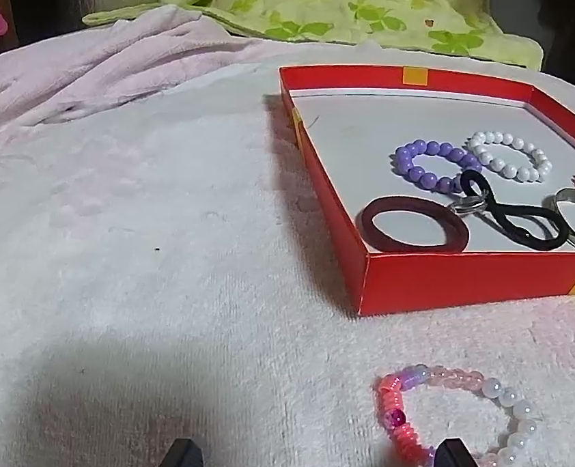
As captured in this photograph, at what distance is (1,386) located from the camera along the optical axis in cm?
14.7

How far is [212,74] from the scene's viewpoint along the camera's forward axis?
50.1 centimetres

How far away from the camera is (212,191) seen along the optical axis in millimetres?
255

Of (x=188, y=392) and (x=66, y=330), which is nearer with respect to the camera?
(x=188, y=392)

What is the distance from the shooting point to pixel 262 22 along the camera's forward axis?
65.9cm

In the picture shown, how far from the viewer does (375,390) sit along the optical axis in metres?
0.143

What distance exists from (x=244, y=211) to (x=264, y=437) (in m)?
0.135

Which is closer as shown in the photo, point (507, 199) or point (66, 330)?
point (66, 330)

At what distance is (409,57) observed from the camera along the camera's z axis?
0.563m

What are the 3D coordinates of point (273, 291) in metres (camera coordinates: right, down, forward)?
(-0.006, 0.026, 0.185)

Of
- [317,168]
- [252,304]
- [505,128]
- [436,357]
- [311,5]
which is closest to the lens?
[436,357]

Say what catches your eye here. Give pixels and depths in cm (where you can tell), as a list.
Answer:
- pale pink towel [110,291]: 19.0 cm
- pink-and-white bead bracelet [453,415]

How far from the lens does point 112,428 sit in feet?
0.435

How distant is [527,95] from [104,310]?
436 millimetres

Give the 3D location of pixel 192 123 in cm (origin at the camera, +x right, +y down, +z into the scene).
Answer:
(-7.8, -9.4, 33.5)

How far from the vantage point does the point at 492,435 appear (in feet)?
0.408

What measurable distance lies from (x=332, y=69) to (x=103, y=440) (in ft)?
1.110

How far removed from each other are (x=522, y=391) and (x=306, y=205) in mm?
150
